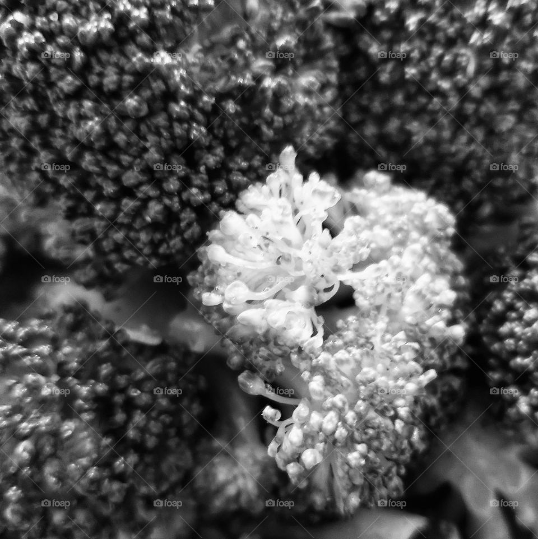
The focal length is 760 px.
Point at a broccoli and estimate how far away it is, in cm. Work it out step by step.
Location: (363, 348)
Opposite edges: (290, 147), (377, 500)
Size in the image = sqrt((377 - 290)^2 + (500 - 147)^2) = 364 px
True size: about 4.5 cm
Depth = focal length * true size / size in the image = 760 * 4.5 / 364 = 9.4 cm
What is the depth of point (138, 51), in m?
0.089
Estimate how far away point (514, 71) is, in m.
0.097
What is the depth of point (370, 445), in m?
0.091
